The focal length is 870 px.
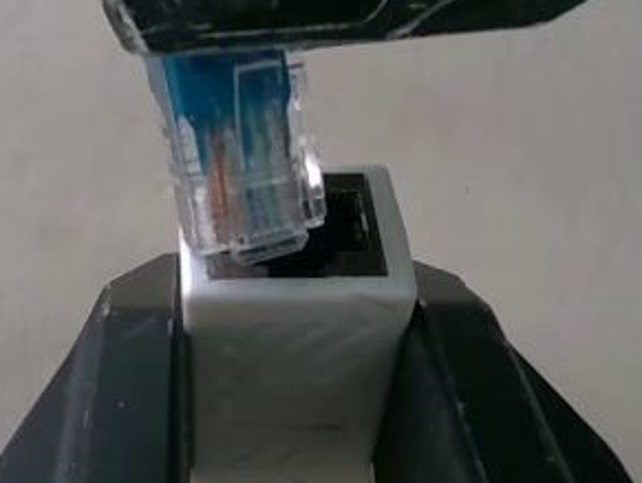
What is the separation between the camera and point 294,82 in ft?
0.24

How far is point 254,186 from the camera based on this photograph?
7.2cm

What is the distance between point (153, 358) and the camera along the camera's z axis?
0.07 meters

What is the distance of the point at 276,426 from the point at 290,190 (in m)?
0.03

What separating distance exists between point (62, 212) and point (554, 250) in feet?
0.23

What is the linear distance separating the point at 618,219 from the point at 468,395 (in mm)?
75

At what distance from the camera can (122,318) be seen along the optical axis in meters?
0.07

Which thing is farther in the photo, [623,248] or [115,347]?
[623,248]

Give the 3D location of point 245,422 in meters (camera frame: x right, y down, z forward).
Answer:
(-0.007, 0.017, 0.084)

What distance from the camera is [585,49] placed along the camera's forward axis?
0.511 feet

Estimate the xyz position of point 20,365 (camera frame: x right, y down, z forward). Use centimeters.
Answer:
(-3.6, 1.5, 10.2)

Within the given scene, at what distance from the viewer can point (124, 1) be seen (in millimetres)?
64

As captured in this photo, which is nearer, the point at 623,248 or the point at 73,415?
the point at 73,415

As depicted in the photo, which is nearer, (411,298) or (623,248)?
(411,298)

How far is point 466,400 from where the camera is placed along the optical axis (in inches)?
2.75

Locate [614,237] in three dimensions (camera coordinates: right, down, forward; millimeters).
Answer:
(43, -1, 134)

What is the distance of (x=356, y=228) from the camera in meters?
0.08

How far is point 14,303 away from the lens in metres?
0.11

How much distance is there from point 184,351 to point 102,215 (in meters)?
0.05

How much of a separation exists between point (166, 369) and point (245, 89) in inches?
0.93
